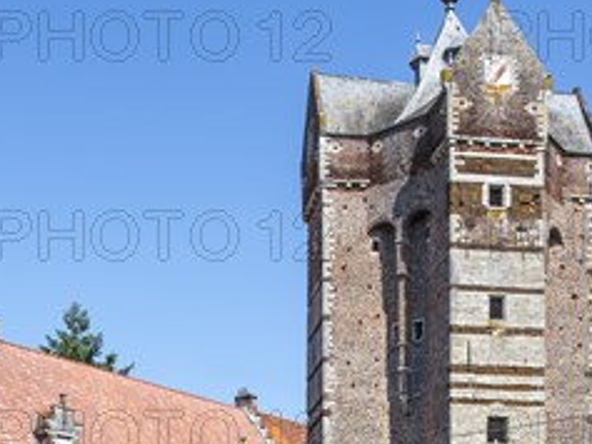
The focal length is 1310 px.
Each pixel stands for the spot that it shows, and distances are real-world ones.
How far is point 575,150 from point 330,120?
23.4ft

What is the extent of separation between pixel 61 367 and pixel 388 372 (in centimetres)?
1310

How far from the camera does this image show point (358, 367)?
3563 centimetres

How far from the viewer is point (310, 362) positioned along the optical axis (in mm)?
37817

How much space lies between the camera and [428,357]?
34605 millimetres

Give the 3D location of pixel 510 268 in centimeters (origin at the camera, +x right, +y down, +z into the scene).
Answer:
(550, 120, 3397)

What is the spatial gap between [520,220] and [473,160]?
198cm

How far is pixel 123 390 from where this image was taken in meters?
45.3

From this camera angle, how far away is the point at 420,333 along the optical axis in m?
35.3

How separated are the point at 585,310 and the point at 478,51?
7607mm

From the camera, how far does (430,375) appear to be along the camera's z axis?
34361 mm

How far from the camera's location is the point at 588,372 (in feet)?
116

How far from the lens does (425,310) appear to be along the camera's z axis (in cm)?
3525

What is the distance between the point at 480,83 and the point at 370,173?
423 cm

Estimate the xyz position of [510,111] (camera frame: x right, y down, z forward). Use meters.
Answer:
(5.61, -2.89, 34.92)

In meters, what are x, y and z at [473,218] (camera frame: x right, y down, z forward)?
(4.55, -0.08, 34.10)

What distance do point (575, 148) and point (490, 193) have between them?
5.32m

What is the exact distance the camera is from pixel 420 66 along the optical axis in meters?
39.7
